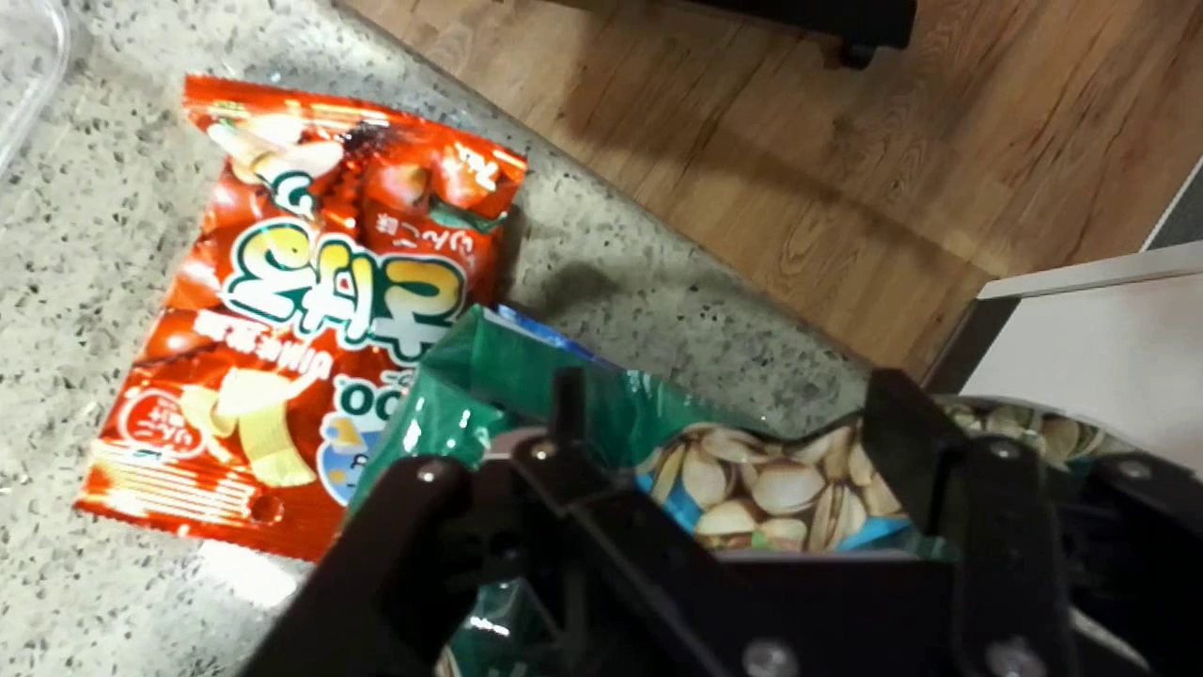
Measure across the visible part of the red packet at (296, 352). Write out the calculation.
Actual size ≈ 14.0 cm
Opposite edges: (246, 548), (362, 102)
Size in the image = √((362 − 246)² + (548 − 102)²) = 461 px
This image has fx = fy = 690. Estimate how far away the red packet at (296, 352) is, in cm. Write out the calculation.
Depth = focal length × actual size / size in the image = 690 × 14.0 / 461 = 21.0 cm
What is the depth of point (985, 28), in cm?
109.3
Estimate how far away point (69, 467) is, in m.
0.219
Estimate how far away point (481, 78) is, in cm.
105.7
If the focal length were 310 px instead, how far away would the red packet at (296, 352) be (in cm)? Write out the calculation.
Depth = focal length × actual size / size in the image = 310 × 14.0 / 461 = 9.4 cm
